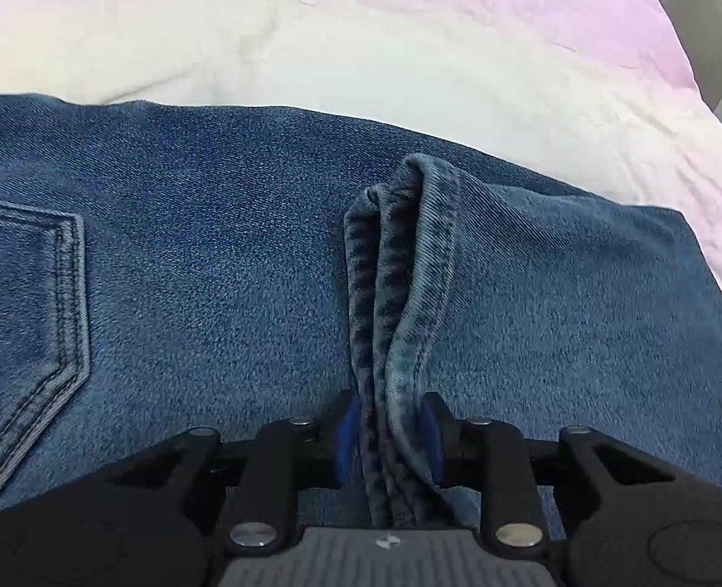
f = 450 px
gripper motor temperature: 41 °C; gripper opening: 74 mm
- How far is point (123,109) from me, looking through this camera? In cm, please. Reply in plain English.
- That's 18.2 cm.
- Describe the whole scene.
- A folded pair of blue denim jeans lies on a crumpled pink and cream cloth, with a stitched pocket visible on the left. A black gripper reaches in from the bottom, its two fingers on either side of the folded hems.
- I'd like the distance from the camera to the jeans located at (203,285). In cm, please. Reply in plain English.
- It's 15.9 cm away.
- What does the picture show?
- A robot gripper is positioned around the folded edge of a pair of blue jeans lying on a pale cloth.
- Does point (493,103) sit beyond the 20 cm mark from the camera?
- yes
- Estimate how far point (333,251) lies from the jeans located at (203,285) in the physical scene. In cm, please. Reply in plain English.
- Looks like 5.2 cm.
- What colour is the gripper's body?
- Black
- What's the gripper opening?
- 74 mm
